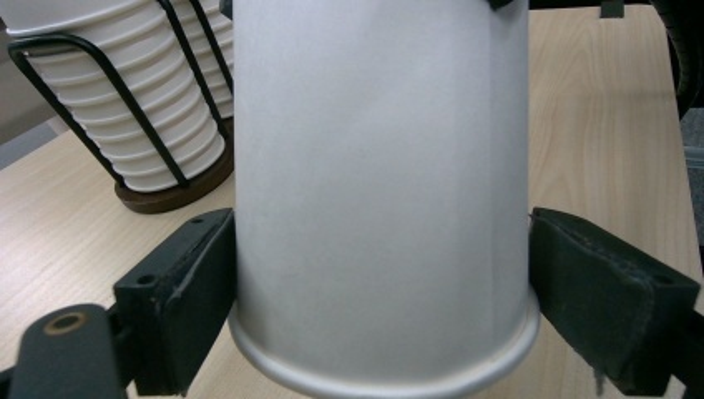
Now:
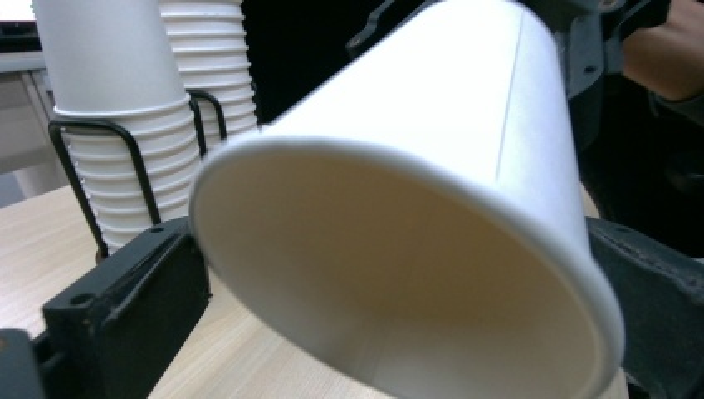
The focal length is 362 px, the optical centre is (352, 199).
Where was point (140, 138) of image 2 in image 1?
[108, 49]
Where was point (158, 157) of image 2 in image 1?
[137, 69]
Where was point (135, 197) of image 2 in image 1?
[126, 119]
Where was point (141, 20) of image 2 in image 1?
out of view
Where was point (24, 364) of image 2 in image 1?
on the gripper
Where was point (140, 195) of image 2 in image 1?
[131, 116]
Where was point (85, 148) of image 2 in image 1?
[56, 72]
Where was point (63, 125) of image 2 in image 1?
[23, 48]
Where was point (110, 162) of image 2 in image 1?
[87, 83]
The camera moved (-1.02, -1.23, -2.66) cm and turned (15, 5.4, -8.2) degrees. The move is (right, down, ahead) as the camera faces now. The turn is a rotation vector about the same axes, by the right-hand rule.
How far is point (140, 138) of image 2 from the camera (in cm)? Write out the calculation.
Match in image 1: (108, 49)
Lens distortion: small
Corrected for the turn = (108, 49) rotated by (-15, -5.4, 8.2) degrees = (96, 111)
Shift in x = 96 - 140 = -44 px
Pixels from centre = 96 - 352 = -256 px
Depth = (focal length * move right - pixels from centre * move ahead) / shift = (362 * (-1.02) - (-256) * (-2.66)) / (-44) = (-369.24 - 680.96) / (-44) = -1050.2 / (-44) = 23.9 cm
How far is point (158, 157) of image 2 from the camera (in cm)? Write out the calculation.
Match in image 1: (137, 69)
Lens distortion: small
Corrected for the turn = (137, 69) rotated by (-15, -5.4, 8.2) degrees = (119, 133)
Shift in x = 119 - 158 = -39 px
Pixels from centre = 119 - 352 = -233 px
Depth = (focal length * move right - pixels from centre * move ahead) / shift = (362 * (-1.02) - (-233) * (-2.66)) / (-39) = (-369.24 - 619.78) / (-39) = -989.02 / (-39) = 25.4 cm
